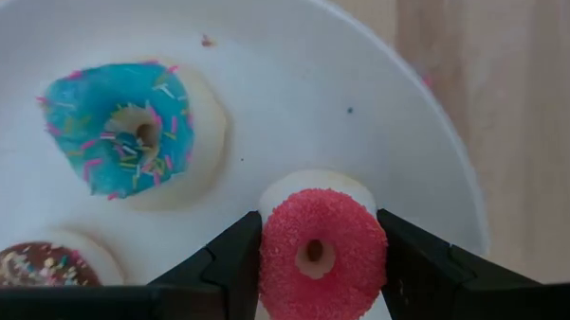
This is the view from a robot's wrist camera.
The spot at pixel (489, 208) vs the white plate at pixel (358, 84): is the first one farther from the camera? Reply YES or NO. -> YES
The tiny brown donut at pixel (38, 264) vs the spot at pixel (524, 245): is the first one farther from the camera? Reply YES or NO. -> NO
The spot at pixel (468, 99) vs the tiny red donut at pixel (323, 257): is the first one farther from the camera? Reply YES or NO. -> YES
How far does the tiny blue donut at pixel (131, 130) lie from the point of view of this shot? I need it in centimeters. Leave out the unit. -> 9.6
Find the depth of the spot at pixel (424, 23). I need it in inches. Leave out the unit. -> 4.3
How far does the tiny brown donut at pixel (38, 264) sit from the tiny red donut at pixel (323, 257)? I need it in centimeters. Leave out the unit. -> 9.4
